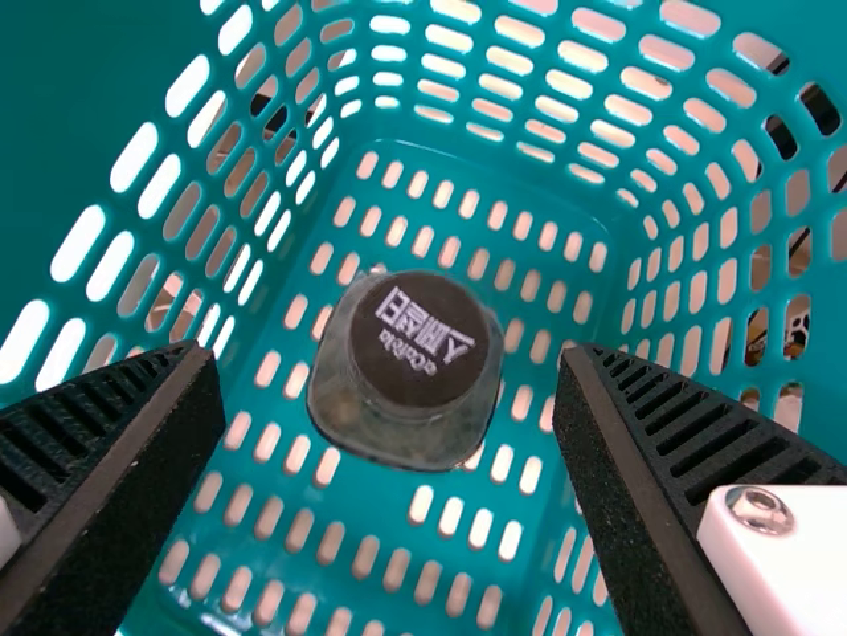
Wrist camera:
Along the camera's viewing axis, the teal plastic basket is 291 mm out.
